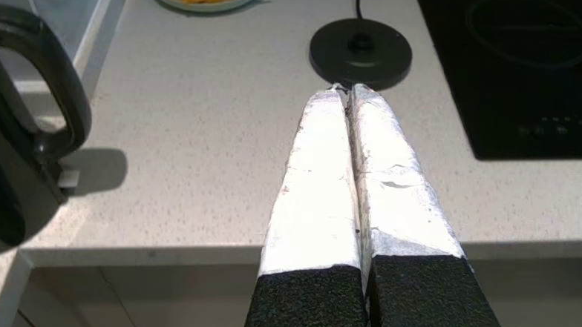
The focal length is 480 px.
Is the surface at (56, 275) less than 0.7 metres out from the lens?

yes

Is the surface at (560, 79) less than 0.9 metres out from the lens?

yes

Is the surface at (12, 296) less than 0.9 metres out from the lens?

yes

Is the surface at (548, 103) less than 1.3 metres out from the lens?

yes

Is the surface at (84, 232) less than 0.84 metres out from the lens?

yes

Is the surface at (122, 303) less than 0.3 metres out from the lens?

no

